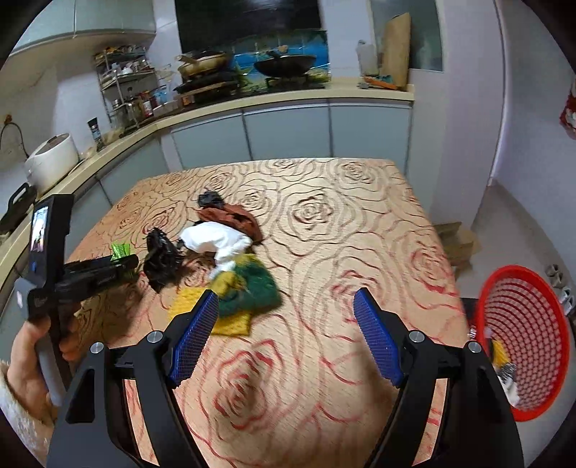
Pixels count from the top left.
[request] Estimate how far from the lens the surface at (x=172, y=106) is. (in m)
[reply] 1.035 meters
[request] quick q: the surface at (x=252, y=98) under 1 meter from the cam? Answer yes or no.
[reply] yes
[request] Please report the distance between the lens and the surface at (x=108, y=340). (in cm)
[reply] 17.1 centimeters
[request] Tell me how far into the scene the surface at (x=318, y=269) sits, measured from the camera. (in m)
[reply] 0.223 meters
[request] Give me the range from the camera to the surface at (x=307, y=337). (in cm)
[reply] 17.0 centimeters
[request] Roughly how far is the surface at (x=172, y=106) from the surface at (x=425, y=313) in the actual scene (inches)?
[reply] 57.7 inches
